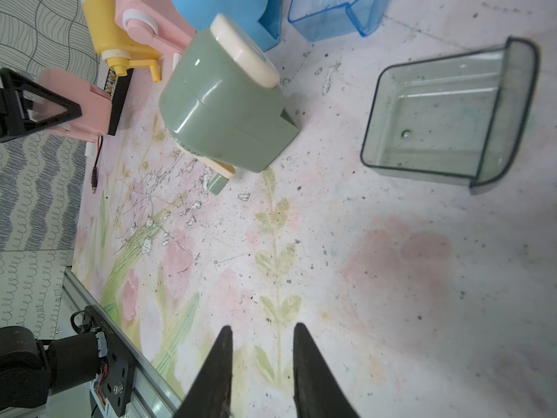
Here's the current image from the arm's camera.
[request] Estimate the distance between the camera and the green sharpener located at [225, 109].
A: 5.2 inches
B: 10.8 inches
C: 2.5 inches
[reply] A
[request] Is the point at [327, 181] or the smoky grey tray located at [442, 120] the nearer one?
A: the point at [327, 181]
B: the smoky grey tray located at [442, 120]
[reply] B
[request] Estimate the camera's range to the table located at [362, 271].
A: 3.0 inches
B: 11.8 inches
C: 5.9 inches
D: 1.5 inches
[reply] C
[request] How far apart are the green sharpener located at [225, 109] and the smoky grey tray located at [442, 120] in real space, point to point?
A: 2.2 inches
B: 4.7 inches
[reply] B
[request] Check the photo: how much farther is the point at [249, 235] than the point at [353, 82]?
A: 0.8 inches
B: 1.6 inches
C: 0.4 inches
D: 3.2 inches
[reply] B
